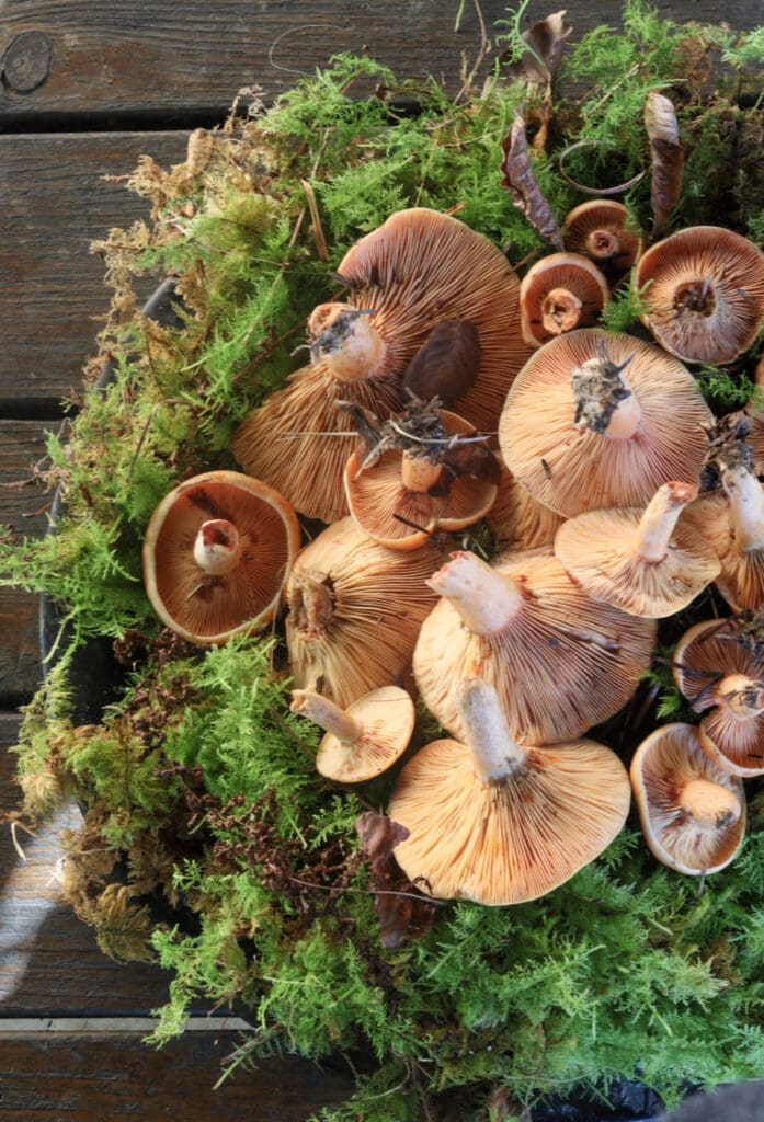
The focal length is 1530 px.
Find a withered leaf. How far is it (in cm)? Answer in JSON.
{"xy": [663, 156], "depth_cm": 54.5}
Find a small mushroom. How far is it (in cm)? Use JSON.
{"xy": [503, 809], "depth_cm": 52.4}
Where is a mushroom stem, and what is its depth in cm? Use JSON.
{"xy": [487, 732], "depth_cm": 50.4}
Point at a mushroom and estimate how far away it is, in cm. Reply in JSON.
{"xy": [383, 352], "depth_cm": 58.1}
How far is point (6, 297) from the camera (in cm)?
75.4
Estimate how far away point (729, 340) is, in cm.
55.0
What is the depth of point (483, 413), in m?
0.594
